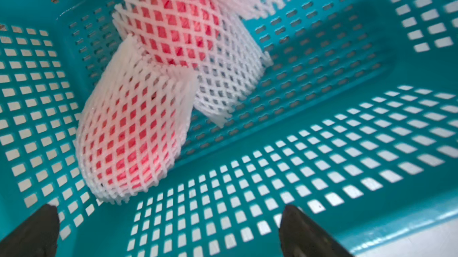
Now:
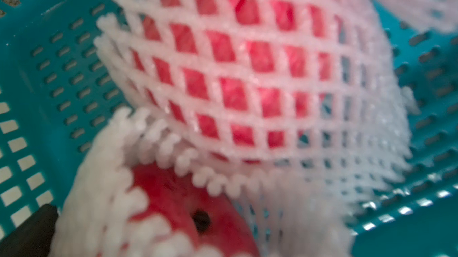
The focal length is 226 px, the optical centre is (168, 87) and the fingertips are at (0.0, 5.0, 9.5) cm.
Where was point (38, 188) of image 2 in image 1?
[70, 99]
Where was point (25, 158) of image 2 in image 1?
[64, 82]
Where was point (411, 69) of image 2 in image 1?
[275, 46]
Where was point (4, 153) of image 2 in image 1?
[54, 76]
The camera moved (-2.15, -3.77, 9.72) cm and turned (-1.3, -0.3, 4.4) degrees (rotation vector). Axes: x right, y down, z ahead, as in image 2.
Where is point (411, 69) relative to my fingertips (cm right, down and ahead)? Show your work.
Same point in image 1: (275, 46)
Lens distortion: small
Without the rotation = (275, 46) rotated by (1.3, 0.3, -4.4) degrees = (273, 32)
Parallax in x = 273 − 411 = -138 px
Pixels from centre = 273 − 168 = 105 px
Depth = (focal length × move right − pixels from centre × move ahead) / parallax = (226 × (-2.15) − 105 × 9.72) / (-138) = (-485.9 − 1020.6) / (-138) = -1506.5 / (-138) = 10.9 cm
Right of the camera = (x − centre x) × depth / focal length = (411 − 168) × 10.9 / 226 = 11.7 cm
Down from the camera = (y − centre y) × depth / focal length = (69 − 87) × 10.9 / 226 = -0.9 cm
Offset = (right, down, depth) − fingertips = (11.7, -0.9, 10.9) − (0.0, 5.0, 9.5) = (11.7, -5.9, 1.4) cm
Would the fingertips close on that exact spot? no
